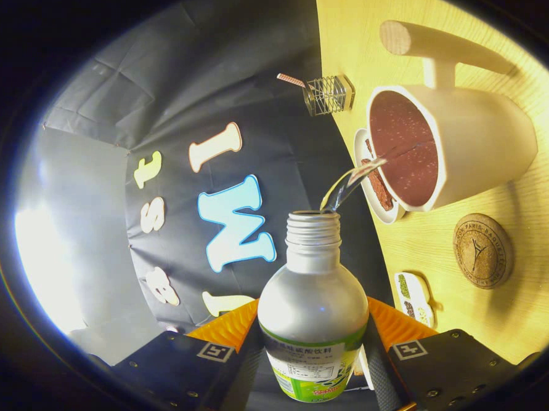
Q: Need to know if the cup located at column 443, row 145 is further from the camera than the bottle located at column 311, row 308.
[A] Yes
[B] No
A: [B] No
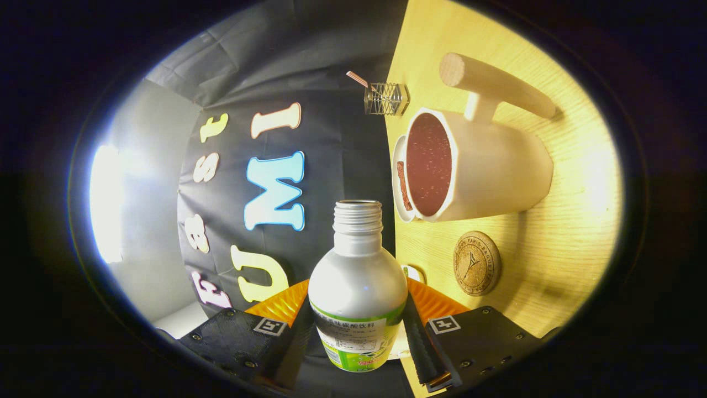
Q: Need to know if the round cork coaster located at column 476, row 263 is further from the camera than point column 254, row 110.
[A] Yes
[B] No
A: [B] No
